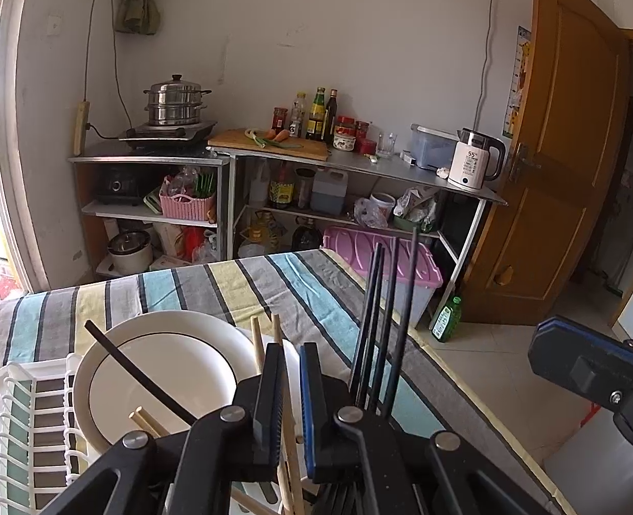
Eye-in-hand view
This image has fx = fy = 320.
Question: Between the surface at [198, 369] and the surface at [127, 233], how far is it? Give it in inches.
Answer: About 56.0 inches, straight-line.

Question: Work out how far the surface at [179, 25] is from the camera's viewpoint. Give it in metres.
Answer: I'd estimate 1.135 metres.

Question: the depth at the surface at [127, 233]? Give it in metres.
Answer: About 1.356 metres.

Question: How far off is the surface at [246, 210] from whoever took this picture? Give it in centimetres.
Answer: Maybe 145.4 centimetres.

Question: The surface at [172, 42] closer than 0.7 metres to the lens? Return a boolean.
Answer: False

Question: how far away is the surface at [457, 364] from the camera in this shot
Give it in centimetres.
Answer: 132.9 centimetres from the camera.

